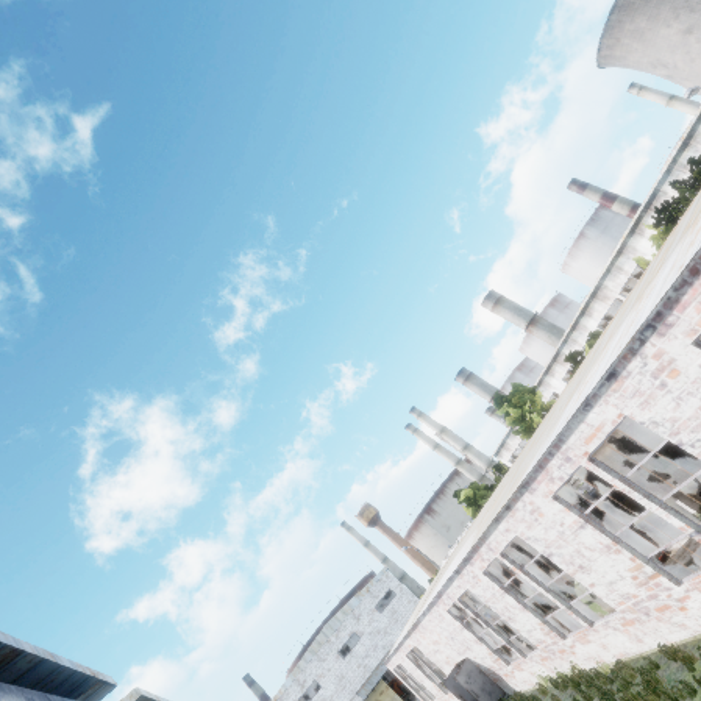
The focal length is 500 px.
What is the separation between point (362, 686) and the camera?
1967 inches

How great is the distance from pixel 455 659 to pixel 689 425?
21059 mm

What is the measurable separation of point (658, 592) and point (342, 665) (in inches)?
1943

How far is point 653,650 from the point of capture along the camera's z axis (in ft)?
42.7

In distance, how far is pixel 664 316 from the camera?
8265mm

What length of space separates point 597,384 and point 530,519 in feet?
18.0

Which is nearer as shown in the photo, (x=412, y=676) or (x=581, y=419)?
(x=581, y=419)

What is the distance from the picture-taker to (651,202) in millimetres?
39937

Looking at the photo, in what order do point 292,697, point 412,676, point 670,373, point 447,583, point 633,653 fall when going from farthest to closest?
point 292,697 → point 412,676 → point 447,583 → point 633,653 → point 670,373

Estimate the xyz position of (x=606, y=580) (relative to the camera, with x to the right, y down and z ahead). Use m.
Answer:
(6.57, 6.00, 12.80)

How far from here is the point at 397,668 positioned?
3561 cm

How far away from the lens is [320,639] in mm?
52486

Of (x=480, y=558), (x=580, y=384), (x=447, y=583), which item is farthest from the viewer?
(x=447, y=583)

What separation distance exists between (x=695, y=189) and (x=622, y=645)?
697 inches

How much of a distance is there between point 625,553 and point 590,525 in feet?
3.06

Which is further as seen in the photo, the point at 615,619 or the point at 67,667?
the point at 615,619

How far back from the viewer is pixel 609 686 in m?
13.7

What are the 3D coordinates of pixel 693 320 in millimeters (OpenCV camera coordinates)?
(5213, -386, 8007)

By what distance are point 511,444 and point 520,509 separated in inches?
2171

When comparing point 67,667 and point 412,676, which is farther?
point 412,676

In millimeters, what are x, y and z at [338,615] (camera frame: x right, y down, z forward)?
(-1501, 30392, 54229)

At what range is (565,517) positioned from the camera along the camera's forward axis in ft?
41.1

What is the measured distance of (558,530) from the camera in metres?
13.0
